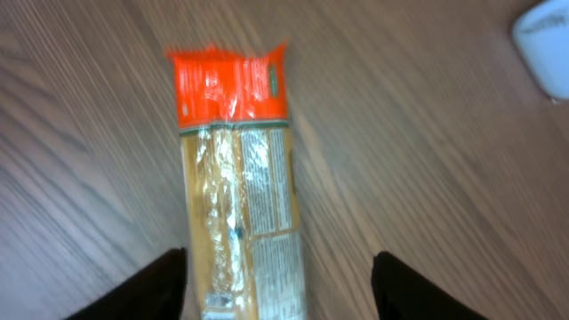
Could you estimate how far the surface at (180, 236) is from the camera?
0.235 metres

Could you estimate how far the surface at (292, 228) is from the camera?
0.214 metres

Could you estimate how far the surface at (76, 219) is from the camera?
0.226 metres

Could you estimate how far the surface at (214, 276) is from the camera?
0.198 metres

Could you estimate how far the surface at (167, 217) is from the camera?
0.234 metres

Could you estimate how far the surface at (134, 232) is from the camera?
0.231 metres

